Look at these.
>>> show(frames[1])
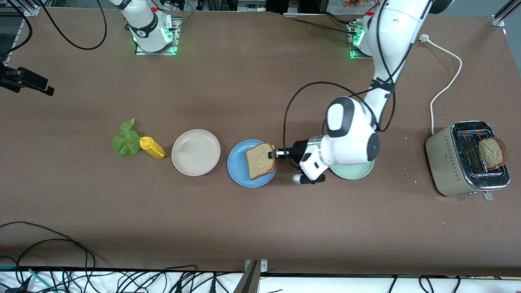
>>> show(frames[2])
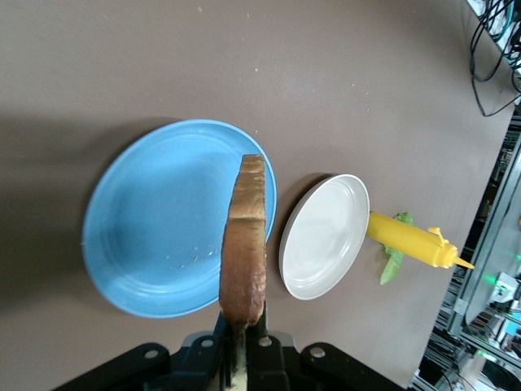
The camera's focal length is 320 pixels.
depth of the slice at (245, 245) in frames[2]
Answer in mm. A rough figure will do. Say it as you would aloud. one hundred thirty-one millimetres
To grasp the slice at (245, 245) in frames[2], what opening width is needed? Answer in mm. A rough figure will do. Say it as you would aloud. eighteen millimetres
